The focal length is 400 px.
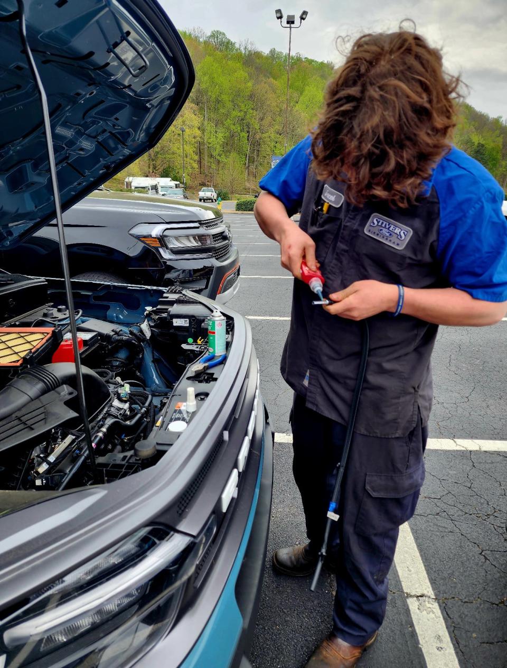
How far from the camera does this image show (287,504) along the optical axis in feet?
7.41

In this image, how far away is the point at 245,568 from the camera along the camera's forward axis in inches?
45.1

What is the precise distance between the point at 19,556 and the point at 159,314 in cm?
172

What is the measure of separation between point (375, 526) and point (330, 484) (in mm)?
284

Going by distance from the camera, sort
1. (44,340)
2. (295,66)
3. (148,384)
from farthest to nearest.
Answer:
(295,66) > (148,384) > (44,340)

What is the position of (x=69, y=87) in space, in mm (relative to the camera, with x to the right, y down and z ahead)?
(-605, -810, 1322)

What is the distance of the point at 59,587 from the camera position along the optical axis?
75cm

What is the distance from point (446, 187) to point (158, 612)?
1246 mm

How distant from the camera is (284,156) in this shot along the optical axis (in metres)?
1.54

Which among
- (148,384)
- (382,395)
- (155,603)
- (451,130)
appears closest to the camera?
(155,603)

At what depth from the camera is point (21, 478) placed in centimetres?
130

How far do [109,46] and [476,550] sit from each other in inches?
102

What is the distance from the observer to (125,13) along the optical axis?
109 centimetres

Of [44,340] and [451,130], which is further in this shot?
[44,340]

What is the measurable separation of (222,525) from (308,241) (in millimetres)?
896

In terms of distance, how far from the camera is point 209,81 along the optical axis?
51.1m

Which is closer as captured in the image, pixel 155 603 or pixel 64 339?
pixel 155 603

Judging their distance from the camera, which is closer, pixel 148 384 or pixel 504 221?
pixel 504 221

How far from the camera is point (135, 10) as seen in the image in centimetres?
109

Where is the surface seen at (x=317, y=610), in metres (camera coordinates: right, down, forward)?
(0.27, 1.18, 1.72)

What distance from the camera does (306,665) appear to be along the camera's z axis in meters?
1.48

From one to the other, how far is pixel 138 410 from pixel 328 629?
1193 millimetres

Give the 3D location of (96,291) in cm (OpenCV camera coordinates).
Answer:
(-132, -36, 339)
